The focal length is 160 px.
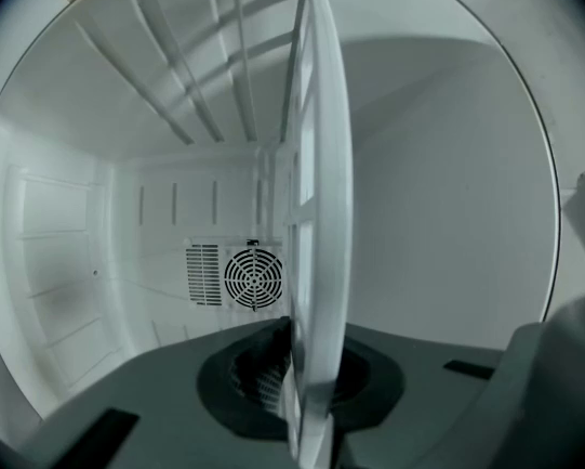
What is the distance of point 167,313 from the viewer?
8.18 inches

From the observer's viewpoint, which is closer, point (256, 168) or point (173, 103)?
point (173, 103)

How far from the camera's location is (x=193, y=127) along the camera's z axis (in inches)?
5.77

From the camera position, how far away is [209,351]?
0.060 m

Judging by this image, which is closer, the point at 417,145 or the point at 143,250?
the point at 417,145

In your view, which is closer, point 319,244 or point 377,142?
point 319,244

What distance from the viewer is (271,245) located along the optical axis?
0.699 ft

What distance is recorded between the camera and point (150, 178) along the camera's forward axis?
0.194 metres

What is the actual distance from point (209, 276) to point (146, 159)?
0.667 feet

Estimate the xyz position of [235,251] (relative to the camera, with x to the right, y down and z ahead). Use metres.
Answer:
(-0.076, 0.023, 0.209)

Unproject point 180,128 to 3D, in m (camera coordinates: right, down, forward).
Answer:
(-0.125, -0.119, 0.144)

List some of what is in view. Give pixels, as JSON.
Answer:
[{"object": "shelf", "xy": [318, 173]}]

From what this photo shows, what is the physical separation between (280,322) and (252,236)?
0.136 metres

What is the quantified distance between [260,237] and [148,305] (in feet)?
0.733

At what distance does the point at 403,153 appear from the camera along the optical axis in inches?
4.81

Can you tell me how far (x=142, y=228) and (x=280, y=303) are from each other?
238 millimetres

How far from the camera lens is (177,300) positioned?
0.685ft

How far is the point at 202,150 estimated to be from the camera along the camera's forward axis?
194mm
